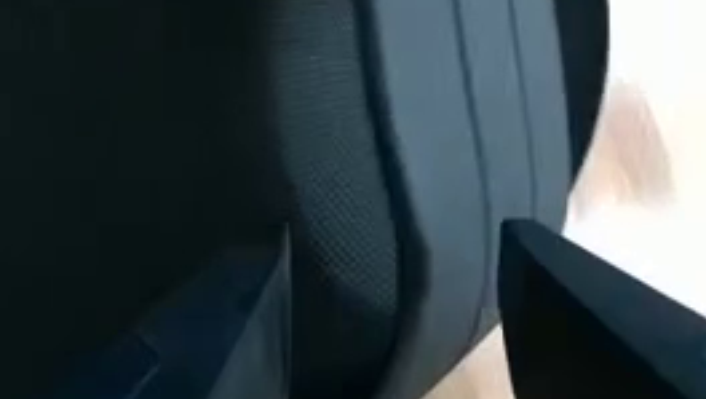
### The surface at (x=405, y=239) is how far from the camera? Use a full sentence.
Relative to the camera, the surface at (x=405, y=239) sits at a depth of 11.3 centimeters.

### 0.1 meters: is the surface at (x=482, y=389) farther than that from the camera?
yes

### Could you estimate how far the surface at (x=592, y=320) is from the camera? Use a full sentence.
The depth of the surface at (x=592, y=320) is 8.0 centimeters.

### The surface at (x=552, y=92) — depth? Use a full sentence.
From the lens, the surface at (x=552, y=92) is about 14.1 centimeters away.

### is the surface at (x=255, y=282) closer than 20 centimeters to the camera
yes

